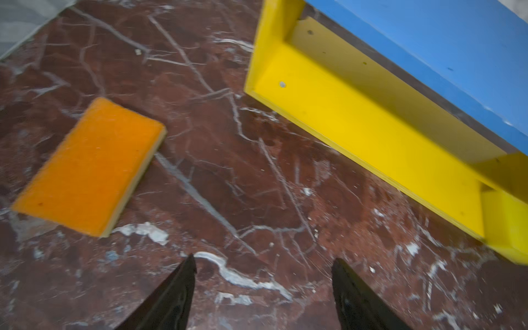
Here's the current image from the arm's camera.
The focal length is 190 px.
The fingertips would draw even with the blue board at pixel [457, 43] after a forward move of 13.6 cm.
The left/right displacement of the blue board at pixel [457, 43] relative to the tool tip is 18.2 cm right.
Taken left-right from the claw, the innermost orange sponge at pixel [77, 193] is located 16.3 cm left.
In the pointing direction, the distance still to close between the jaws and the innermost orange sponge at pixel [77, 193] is 7.7 cm.
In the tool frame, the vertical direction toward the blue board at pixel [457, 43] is up.
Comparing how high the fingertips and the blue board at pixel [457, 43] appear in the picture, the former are lower.
